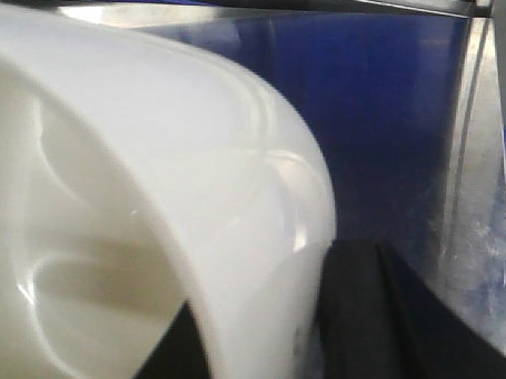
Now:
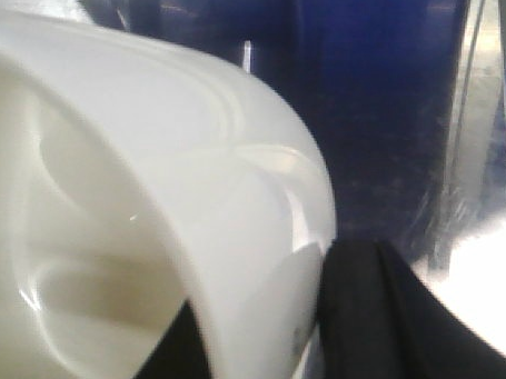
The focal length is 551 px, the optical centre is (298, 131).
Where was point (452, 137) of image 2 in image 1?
[446, 242]
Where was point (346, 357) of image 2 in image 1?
on the gripper
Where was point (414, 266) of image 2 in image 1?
out of view
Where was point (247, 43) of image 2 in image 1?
hidden
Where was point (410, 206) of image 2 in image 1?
hidden
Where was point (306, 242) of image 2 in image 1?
moved
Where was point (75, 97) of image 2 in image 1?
on the gripper
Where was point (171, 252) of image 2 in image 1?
on the gripper
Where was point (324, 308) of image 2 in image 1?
on the gripper
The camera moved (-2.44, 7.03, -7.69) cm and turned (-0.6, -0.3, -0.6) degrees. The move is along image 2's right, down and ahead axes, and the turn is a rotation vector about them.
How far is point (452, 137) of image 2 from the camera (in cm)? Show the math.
Match in image 1: (446, 242)
Lens distortion: small
With the camera's turn undone = (446, 242) rotated by (0.6, 0.3, 0.6) degrees = (448, 238)
Shift in y = 238 - 137 = 101 px
Pixels from centre = 238 - 131 = 107 px
Depth = (focal length × move down - pixels from centre × move ahead) / shift = (551 × 7.03 - 107 × (-7.69)) / 101 = (3873.53 - (-822.83)) / 101 = 4696.36 / 101 = 46.5 cm
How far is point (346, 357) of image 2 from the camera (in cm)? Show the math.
Match in image 1: it moves with the camera, so can't triangulate
Depth by eye ≈ 8.2 cm
